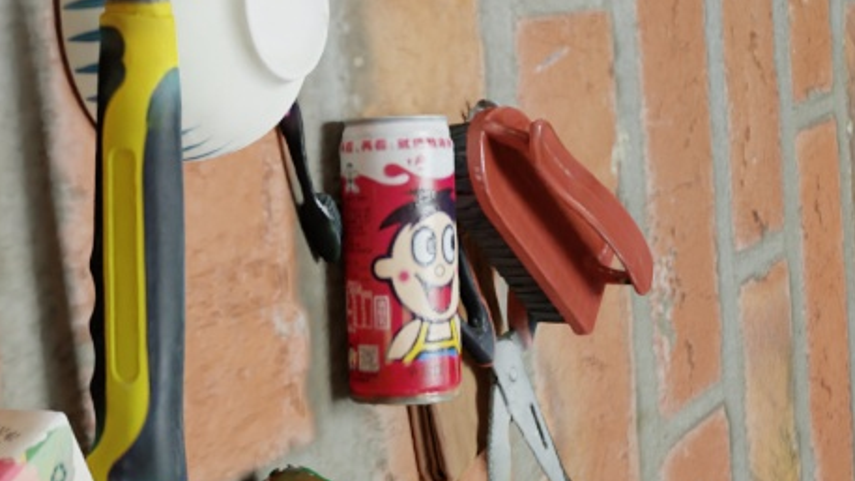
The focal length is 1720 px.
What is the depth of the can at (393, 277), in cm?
80.4
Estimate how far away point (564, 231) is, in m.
0.825
